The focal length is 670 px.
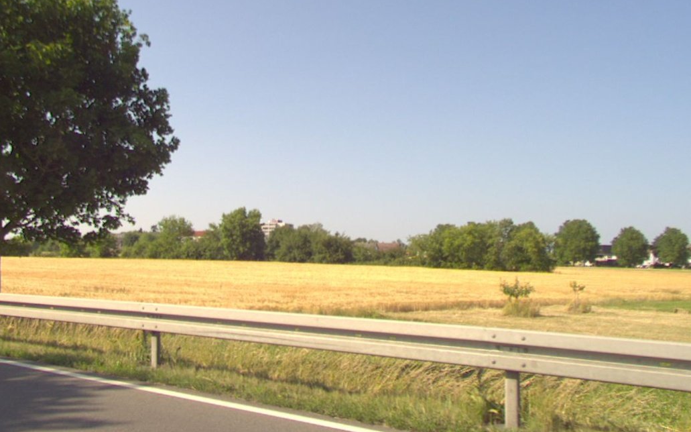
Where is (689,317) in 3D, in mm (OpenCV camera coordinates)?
(20152, 5937, 43704)

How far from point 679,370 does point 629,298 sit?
38.7 metres

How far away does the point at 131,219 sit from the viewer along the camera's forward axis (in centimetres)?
1472

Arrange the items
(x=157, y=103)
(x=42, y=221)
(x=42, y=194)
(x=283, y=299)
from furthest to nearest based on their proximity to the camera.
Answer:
(x=283, y=299) → (x=42, y=221) → (x=157, y=103) → (x=42, y=194)

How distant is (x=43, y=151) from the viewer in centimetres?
1250

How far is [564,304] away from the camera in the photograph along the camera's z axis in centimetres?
5032

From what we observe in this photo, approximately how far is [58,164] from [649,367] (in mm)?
18932

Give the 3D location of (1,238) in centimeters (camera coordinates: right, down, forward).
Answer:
(-790, 49, 1432)

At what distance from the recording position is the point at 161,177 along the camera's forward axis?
17294 millimetres

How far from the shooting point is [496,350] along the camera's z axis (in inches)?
996

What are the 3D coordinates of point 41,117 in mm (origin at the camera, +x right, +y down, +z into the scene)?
(-7225, -2288, 15056)

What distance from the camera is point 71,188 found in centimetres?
1334

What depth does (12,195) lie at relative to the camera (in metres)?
14.4

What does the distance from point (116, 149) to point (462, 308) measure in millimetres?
31642

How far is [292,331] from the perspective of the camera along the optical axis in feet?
92.6

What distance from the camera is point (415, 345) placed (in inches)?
1002

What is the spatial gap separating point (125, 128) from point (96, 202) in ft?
5.80

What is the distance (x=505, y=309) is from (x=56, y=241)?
2897cm

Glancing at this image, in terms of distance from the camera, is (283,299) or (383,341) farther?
(283,299)

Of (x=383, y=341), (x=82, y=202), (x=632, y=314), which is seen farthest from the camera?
(x=632, y=314)

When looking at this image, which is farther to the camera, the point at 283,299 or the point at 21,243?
the point at 283,299

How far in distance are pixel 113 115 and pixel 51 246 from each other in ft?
11.7

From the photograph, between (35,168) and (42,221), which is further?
(42,221)
